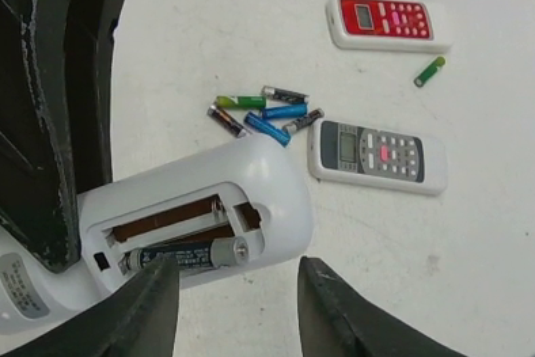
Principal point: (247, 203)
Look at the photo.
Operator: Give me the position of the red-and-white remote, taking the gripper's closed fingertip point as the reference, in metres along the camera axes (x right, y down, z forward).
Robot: 0.130, -0.192, 0.368
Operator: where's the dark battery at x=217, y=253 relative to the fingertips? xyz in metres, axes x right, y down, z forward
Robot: -0.007, -0.002, 0.029
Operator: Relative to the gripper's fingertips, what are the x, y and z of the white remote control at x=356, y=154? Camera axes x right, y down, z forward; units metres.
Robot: 0.098, -0.061, 0.317
